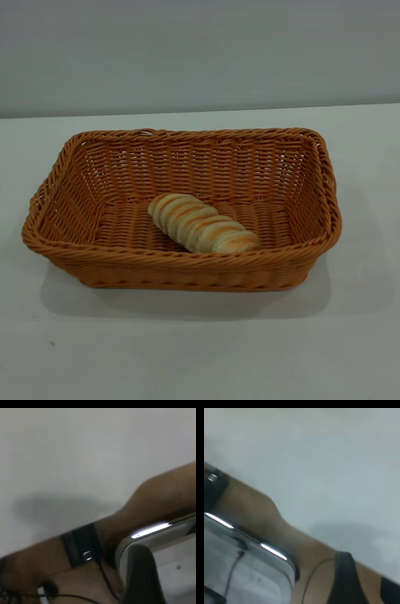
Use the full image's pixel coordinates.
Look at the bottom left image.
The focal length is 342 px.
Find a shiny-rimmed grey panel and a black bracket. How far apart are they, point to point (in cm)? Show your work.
Shiny-rimmed grey panel: at (183, 521), depth: about 104.4 cm
Black bracket: at (81, 546), depth: about 140.5 cm
Difference across the image: about 34.1 cm
Depth difference = 140.5 - 104.4 = 36.1 cm
Straight-line distance = sqrt(difference across the image^2 + depth difference^2) = sqrt(34.1^2 + 36.1^2) = 49.7 cm
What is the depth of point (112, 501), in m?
0.415
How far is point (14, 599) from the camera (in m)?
1.416
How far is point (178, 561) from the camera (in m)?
0.810
